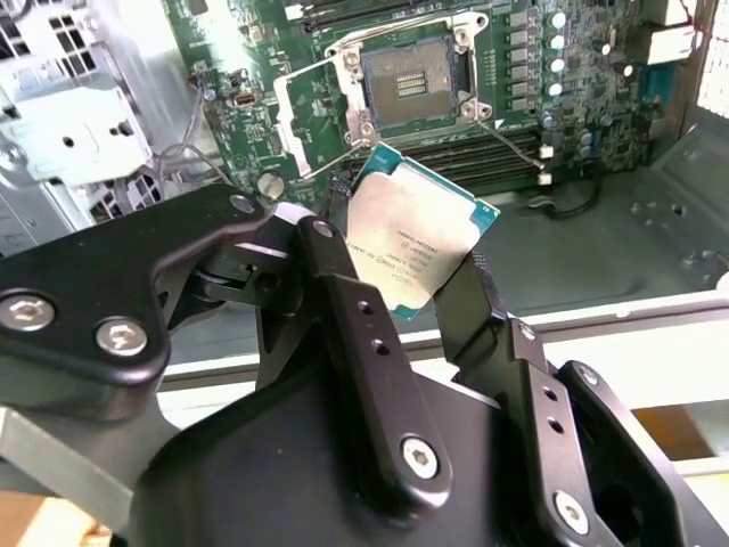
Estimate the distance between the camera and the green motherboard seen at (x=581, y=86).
11.6 inches
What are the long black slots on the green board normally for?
Holding memory modules
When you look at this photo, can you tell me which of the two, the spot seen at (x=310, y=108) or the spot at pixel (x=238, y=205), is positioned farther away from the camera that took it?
the spot seen at (x=310, y=108)
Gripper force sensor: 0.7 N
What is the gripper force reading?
The gripper force reading is 0.7 N.
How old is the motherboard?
Can't tell from the photo
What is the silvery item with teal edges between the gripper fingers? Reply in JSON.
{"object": "CPU"}
